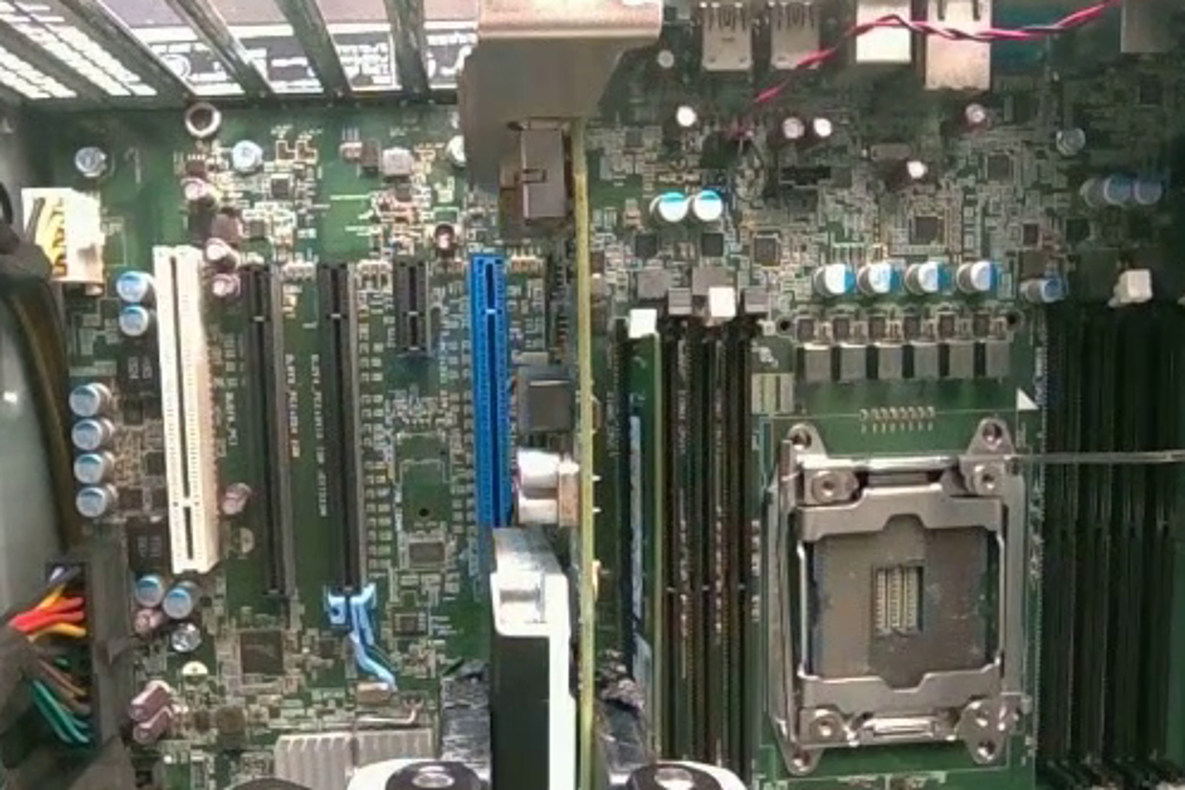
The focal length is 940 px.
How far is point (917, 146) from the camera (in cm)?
25.9
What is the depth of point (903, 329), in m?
0.26
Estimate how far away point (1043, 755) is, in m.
0.27
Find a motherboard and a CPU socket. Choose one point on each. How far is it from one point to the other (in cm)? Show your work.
Motherboard: pixel (876, 293), depth ~ 25.5 cm
CPU socket: pixel (898, 555), depth ~ 26.7 cm
Gap across the image ~ 7.4 cm
Depth gap = 26.7 - 25.5 = 1.2 cm
Total distance = sqrt(gap across the image**2 + depth gap**2) = sqrt(7.4**2 + 1.2**2) = 7.5 cm
